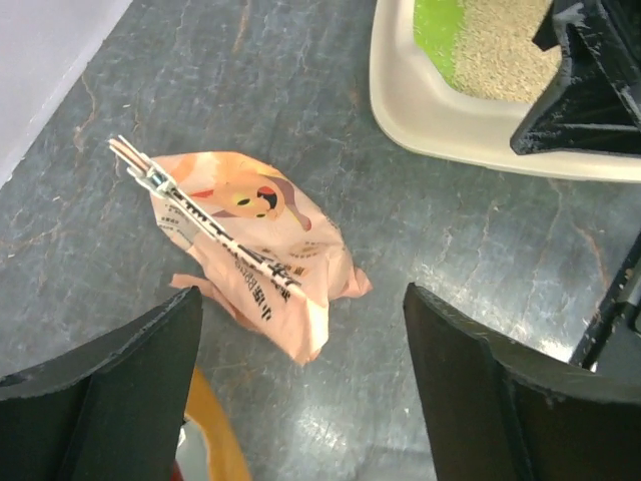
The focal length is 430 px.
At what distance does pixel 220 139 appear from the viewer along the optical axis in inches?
21.40

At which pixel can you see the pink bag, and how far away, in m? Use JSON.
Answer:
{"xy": [252, 241], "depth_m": 0.390}

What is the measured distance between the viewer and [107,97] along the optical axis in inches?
22.04

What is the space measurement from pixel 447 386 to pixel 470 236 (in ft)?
1.421

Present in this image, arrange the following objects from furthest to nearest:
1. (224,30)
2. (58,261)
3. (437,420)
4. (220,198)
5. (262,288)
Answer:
(224,30) > (58,261) > (220,198) > (262,288) > (437,420)

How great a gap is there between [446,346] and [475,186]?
0.451 m

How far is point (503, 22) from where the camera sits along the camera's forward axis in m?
0.542

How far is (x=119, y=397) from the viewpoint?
0.265 feet

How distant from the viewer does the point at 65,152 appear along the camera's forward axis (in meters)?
0.551

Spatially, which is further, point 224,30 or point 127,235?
point 224,30

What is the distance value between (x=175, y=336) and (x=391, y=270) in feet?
1.354

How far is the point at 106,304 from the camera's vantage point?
51.9cm

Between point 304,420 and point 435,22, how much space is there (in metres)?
0.510

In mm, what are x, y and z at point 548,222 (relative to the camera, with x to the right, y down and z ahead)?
(265, -20, 509)

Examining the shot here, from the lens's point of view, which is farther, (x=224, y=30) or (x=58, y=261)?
(x=224, y=30)

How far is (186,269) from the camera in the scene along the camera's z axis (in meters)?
0.521

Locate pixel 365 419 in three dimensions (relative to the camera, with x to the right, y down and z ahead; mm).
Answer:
(50, 202, 487)

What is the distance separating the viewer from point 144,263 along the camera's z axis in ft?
1.722
